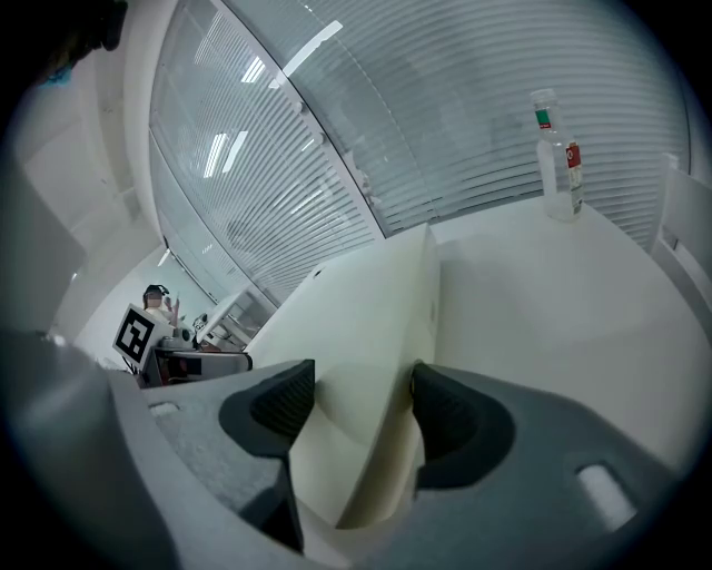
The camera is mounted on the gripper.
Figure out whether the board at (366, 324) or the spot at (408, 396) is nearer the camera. The spot at (408, 396) is the nearer one.
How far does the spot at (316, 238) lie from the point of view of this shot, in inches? Depth: 24.5 in.
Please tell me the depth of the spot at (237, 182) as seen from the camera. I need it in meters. Roughly 0.568 m.
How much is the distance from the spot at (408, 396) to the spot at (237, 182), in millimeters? Best guess: 879 mm.
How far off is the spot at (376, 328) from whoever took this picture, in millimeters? Around 111 mm.
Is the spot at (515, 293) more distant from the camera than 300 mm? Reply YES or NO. NO
